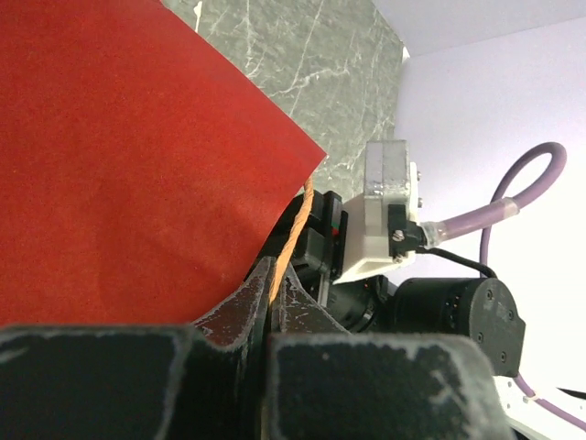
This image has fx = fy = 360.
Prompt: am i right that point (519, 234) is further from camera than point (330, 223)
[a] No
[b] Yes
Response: b

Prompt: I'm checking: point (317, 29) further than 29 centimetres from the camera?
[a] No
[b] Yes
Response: b

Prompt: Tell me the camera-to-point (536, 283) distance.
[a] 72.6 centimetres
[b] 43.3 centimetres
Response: a

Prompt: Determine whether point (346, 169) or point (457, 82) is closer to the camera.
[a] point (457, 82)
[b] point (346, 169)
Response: b

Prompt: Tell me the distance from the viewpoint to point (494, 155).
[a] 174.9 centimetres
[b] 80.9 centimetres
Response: b

